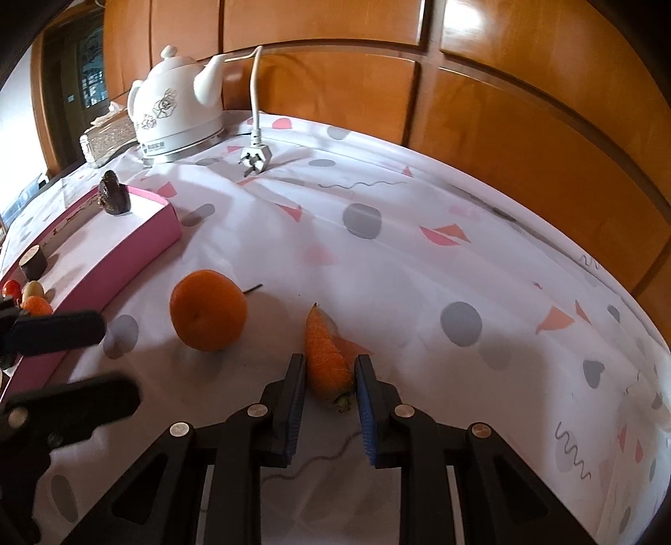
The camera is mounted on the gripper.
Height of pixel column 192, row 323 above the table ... 25mm
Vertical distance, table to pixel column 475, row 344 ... 0mm
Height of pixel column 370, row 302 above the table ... 0mm
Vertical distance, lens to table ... 123mm
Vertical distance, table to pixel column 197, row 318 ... 27mm
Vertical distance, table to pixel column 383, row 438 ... 43mm
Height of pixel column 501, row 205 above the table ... 19mm
